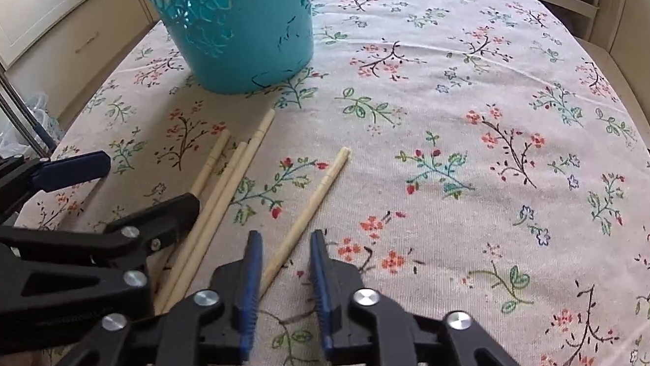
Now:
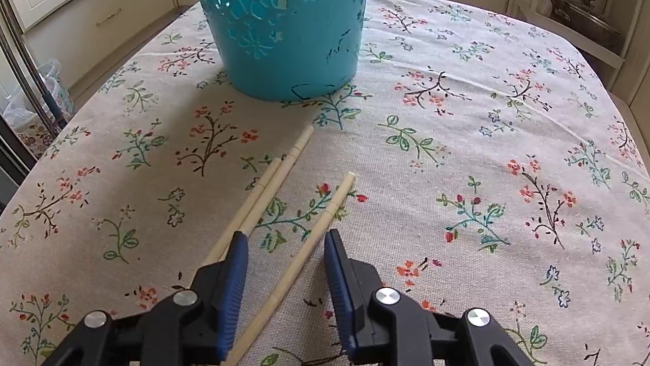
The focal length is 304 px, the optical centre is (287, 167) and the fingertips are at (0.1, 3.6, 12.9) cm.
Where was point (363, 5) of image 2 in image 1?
out of view
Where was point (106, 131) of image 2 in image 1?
[93, 146]
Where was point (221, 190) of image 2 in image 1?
[197, 178]
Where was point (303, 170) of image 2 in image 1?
[267, 150]
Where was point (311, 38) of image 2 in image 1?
[260, 30]
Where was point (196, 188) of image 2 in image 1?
[175, 181]
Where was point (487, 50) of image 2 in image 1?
[442, 14]
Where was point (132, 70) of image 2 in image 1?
[111, 87]
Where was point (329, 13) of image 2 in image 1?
[272, 4]
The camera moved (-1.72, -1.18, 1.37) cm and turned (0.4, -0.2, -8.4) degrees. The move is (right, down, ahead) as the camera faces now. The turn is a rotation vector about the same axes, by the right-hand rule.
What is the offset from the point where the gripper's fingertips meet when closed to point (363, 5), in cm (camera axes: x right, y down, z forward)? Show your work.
Same point in image 1: out of view, so can't triangulate
Depth by eye ≈ 16.1 cm
Right of the camera ≈ 4.6 cm
Down from the camera ≈ -9.8 cm
Offset = (right, down, depth) - fingertips = (4.6, -9.8, 16.1) - (0.1, 3.6, 12.9) = (4.5, -13.4, 3.2) cm
Would closing now pinch that exact spot? no
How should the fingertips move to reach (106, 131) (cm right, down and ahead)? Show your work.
Same point in image 1: (93, 146)
Lens distortion: too large to triangulate
Depth by eye ≈ 19.2 cm
Right of the camera ≈ -13.2 cm
Down from the camera ≈ -2.6 cm
Offset = (right, down, depth) - fingertips = (-13.2, -2.6, 19.2) - (0.1, 3.6, 12.9) = (-13.3, -6.2, 6.3) cm
Would closing now pinch that exact spot? no
